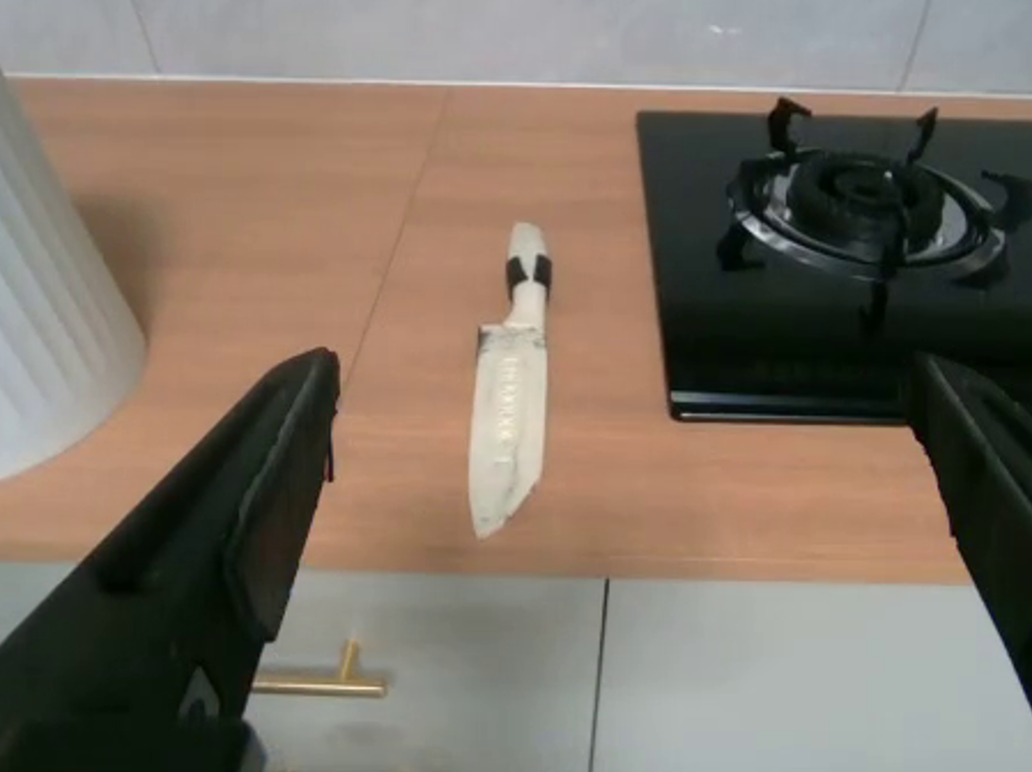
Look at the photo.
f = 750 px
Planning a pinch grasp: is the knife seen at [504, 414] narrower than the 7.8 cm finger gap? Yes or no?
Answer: Yes
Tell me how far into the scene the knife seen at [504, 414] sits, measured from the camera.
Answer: Roughly 44.1 cm from the viewpoint.
